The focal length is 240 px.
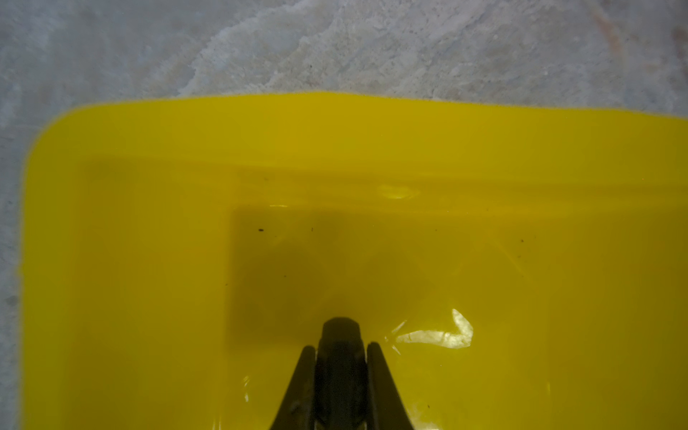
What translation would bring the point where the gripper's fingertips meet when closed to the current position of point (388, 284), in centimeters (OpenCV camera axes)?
(2.5, -2.0, 2.6)

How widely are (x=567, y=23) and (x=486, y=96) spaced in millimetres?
61

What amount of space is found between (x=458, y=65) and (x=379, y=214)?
8.9cm

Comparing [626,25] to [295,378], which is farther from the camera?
[626,25]

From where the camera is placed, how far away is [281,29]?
0.128 metres

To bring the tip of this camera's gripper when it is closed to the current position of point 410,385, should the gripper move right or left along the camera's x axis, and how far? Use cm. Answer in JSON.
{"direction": "right", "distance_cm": 3.6}

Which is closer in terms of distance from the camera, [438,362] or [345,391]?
[345,391]

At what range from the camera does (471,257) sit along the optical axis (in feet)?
0.396

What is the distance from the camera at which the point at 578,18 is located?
0.134m

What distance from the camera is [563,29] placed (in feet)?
0.438

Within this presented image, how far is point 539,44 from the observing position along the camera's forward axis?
133 mm

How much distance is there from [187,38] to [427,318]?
184mm

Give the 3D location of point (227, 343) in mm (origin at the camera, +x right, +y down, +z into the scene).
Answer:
(-54, 56, 116)

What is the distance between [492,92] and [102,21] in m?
0.209

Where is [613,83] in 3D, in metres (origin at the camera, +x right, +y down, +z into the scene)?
(0.151, -0.070, 0.133)

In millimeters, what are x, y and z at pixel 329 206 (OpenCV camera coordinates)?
(-5, -6, 118)

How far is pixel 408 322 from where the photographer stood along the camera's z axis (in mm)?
121

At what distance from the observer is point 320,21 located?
129 millimetres

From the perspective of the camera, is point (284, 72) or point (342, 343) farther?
point (284, 72)

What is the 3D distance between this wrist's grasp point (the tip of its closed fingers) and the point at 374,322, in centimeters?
3.2

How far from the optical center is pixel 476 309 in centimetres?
12.1

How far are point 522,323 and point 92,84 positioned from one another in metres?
0.246

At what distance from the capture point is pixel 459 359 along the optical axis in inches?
4.74

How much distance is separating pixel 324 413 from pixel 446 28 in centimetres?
17.2

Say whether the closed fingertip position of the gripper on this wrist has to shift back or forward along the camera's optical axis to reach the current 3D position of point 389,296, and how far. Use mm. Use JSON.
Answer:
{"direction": "forward", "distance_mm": 26}
